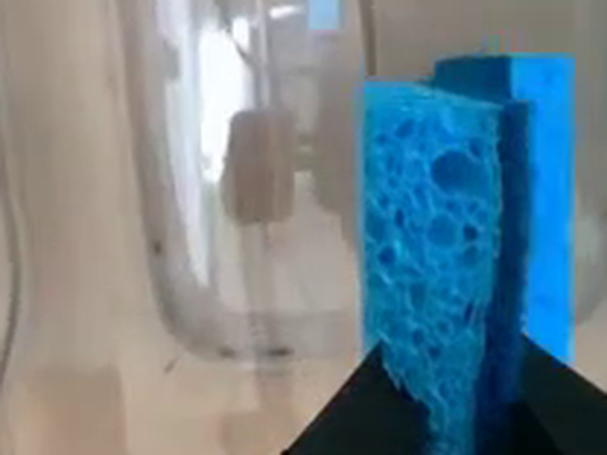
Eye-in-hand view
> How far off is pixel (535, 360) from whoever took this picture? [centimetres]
about 9.3 cm
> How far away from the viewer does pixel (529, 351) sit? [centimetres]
about 9.7 cm
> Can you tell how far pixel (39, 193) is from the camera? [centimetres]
about 29.9 cm
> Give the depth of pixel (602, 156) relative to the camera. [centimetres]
about 28.6 cm
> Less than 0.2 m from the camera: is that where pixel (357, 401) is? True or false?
true
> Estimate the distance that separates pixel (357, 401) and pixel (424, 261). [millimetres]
about 14 mm
